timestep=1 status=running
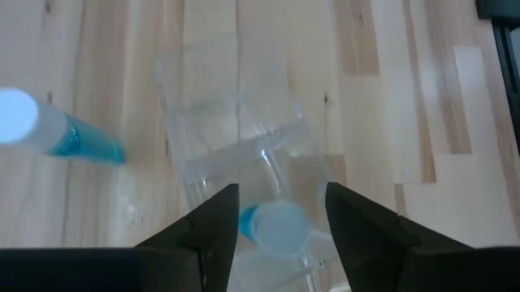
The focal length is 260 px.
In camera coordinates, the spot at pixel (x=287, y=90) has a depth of 22.7 cm.
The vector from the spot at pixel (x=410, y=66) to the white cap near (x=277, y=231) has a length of 22.9 cm.
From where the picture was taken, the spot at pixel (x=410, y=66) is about 25.5 cm away.
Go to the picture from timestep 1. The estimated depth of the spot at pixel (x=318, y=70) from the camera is 23.6 cm.
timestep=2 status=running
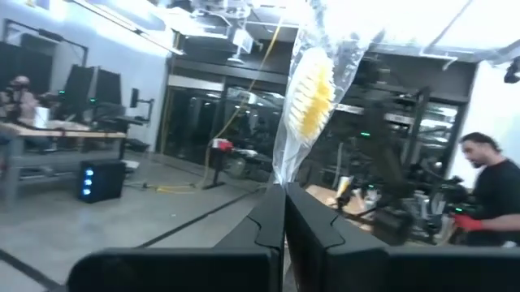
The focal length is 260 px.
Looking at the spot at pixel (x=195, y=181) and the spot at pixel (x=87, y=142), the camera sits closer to the spot at pixel (x=87, y=142).
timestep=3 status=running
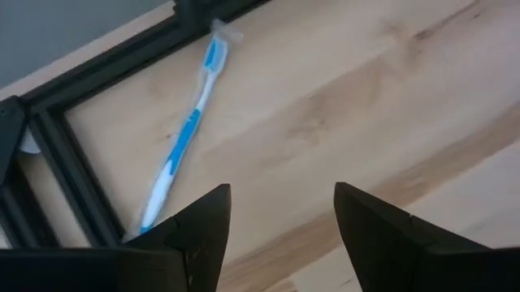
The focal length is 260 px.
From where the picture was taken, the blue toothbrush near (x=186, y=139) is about 23.6 cm away.
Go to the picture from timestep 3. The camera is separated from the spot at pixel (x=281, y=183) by 23.6 cm.
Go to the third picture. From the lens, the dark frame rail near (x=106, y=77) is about 23.0 cm away.
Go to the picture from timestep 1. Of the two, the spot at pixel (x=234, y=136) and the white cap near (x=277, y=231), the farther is the spot at pixel (x=234, y=136).
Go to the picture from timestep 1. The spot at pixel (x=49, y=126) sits 11.2 cm from the camera.
